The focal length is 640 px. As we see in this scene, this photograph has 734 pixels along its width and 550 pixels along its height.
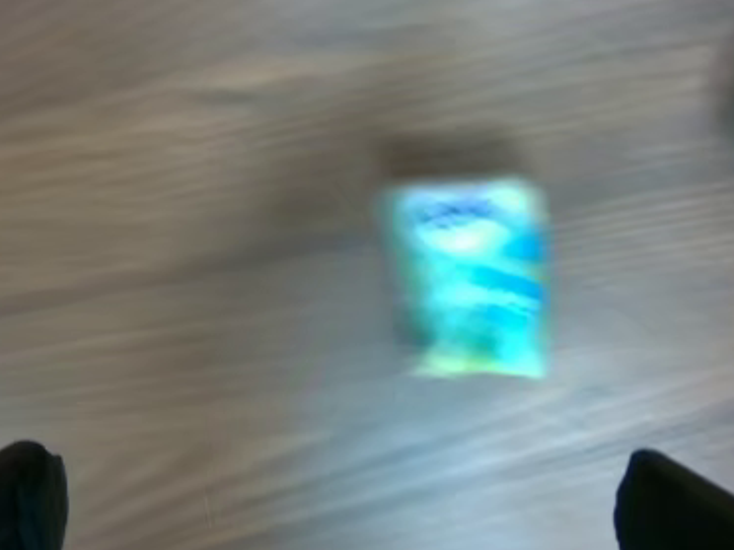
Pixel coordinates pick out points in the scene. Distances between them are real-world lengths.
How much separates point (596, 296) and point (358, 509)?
5.76 inches

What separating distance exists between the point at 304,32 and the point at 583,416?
19.4cm

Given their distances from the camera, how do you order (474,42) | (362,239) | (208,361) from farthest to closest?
(208,361)
(362,239)
(474,42)

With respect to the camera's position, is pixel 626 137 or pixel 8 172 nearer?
pixel 626 137

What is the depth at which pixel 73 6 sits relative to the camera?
0.772 ft

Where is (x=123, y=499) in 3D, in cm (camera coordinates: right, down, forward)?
(-12.1, 11.1, 31.3)

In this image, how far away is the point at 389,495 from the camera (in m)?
0.300

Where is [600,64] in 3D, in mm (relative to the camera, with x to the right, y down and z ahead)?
(83, -76, 231)

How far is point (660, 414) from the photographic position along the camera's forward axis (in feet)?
0.908

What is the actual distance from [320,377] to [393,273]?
0.191 ft

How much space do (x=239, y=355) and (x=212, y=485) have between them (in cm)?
7.2

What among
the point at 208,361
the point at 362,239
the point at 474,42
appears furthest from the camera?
the point at 208,361

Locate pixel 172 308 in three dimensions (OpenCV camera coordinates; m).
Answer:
(-0.085, 0.014, 0.276)

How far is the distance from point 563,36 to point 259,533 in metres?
0.259

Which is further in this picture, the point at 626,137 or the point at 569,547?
the point at 569,547

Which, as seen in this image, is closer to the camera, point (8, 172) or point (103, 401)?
point (8, 172)

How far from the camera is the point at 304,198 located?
0.255 m

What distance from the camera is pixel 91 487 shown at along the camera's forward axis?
0.312 m

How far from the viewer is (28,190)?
261 mm

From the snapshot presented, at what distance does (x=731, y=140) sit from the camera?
9.33 inches

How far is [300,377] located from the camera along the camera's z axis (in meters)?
0.283

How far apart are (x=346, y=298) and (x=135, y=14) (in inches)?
5.45

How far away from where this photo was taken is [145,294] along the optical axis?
27.4cm
